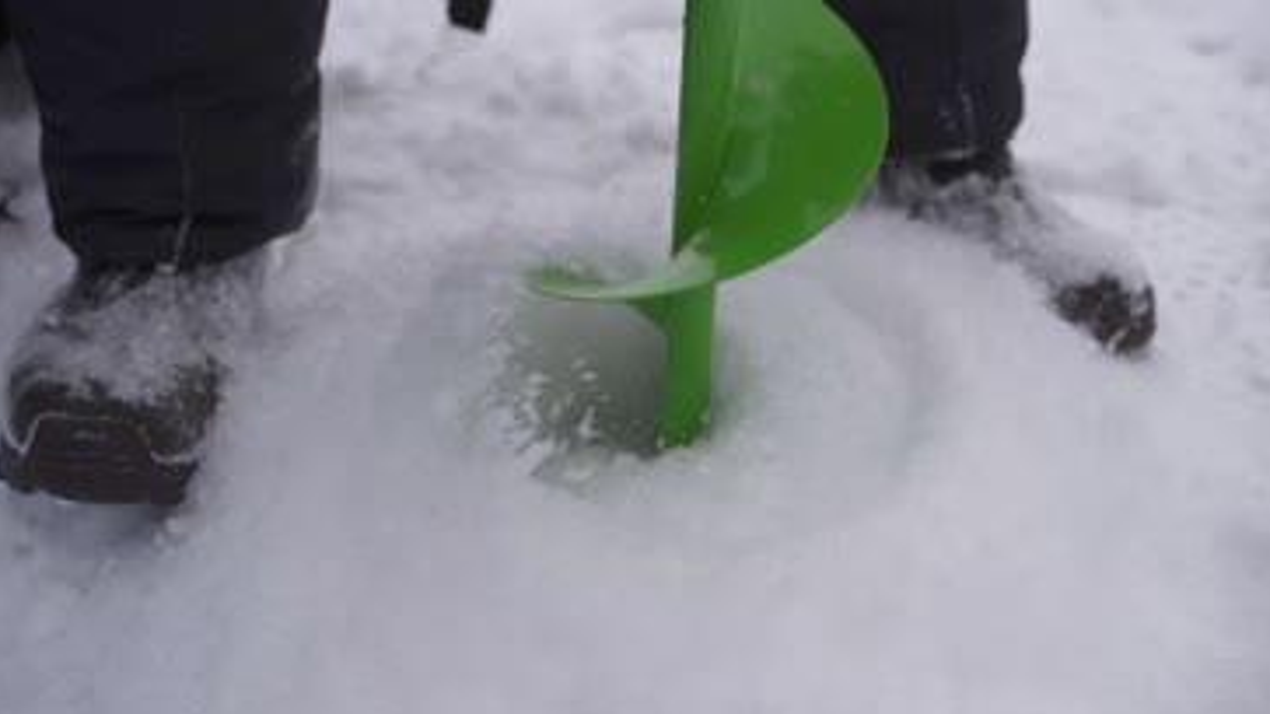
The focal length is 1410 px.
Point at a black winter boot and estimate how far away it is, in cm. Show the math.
Pixel: (1033, 243)
Endpoints: (893, 162), (1152, 320)
Span in the image = √((1152 - 893)² + (320 - 162)²) = 303 px
Actual span ≈ 19.5 cm
Depth = focal length × actual span / span in the image = 1410 × 19.5 / 303 = 90.7 cm
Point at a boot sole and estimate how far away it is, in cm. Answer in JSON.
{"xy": [92, 463], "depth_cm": 76.7}
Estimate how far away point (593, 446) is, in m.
0.80
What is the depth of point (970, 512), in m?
0.77
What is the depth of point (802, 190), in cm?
69.2
